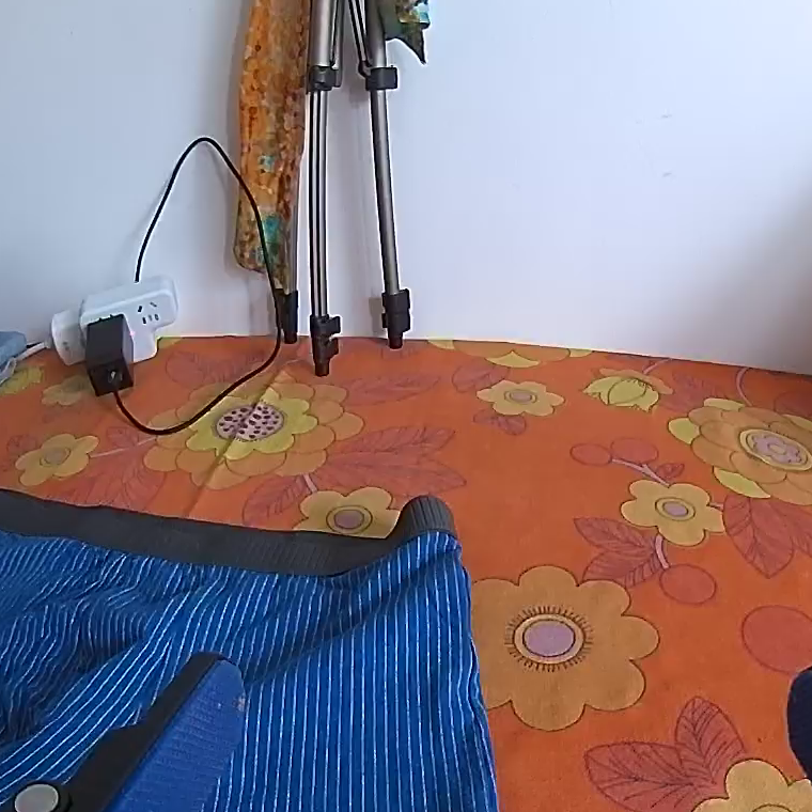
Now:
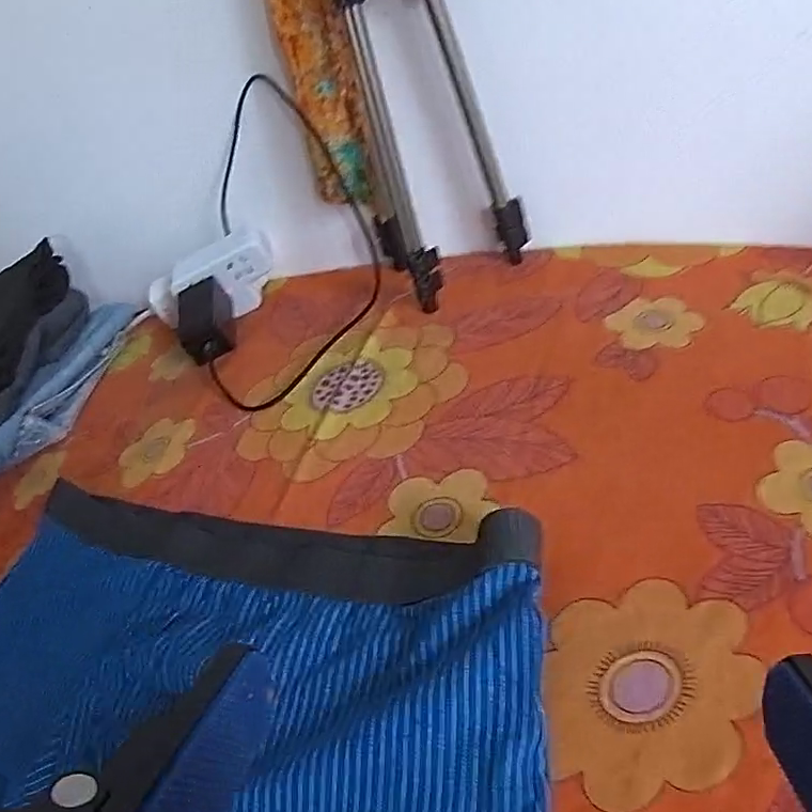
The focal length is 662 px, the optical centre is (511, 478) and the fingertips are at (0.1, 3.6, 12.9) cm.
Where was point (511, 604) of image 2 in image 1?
[438, 564]
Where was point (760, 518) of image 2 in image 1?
[626, 528]
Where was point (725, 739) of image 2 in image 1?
[629, 673]
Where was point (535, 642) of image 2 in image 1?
[464, 592]
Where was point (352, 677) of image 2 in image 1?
[286, 631]
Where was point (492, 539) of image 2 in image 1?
[414, 516]
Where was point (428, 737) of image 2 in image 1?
[369, 675]
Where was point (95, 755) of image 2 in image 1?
[6, 705]
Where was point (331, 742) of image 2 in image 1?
[269, 684]
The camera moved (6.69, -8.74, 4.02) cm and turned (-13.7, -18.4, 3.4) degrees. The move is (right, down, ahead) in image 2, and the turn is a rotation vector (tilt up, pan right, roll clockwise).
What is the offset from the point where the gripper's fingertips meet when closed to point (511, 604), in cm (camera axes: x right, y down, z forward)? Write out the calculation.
In image 1: (438, 564)
Lens distortion: small
Corrected for the turn = (438, 564) rotated by (13.7, 18.4, -3.4) degrees = (654, 402)
Parallax in y = 402 − 604 = -202 px
Pixels from centre = 402 − 478 = -76 px
Depth = (focal length × move down − pixels from centre × move ahead) ÷ parallax = (662 × (-8.74) − (-76) × 4.02) ÷ (-202) = (-5785.88 − (-305.52)) ÷ (-202) = -5480.36 ÷ (-202) = 27.1 cm
Right of the camera = (x − centre x) × depth ÷ focal length = (511 − 511) × 27.1 ÷ 662 = 0.0 cm
Down from the camera = (y − centre y) × depth ÷ focal length = (604 − 478) × 27.1 ÷ 662 = 5.2 cm
Offset = (right, down, depth) − fingertips = (0.0, 5.2, 27.1) − (0.1, 3.6, 12.9) = (-0.1, 1.6, 14.2) cm
Between the fingers? no
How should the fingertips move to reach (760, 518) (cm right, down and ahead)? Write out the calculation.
In image 1: (626, 528)
Lens distortion: small
Corrected for the turn = (626, 528) rotated by (13.7, 18.4, -3.4) degrees = (869, 349)
Parallax in y = 349 − 518 = -169 px
Pixels from centre = 349 − 478 = -129 px
Depth = (focal length × move down − pixels from centre × move ahead) ÷ parallax = (662 × (-8.74) − (-129) × 4.02) ÷ (-169) = (-5785.88 − (-518.58)) ÷ (-169) = -5267.3 ÷ (-169) = 31.2 cm
Right of the camera ≈ 12.4 cm
Down from the camera ≈ 2.0 cm
Offset = (right, down, depth) − fingertips = (12.4, 2.0, 31.2) − (0.1, 3.6, 12.9) = (12.3, -1.6, 18.3) cm
Between the fingers? no
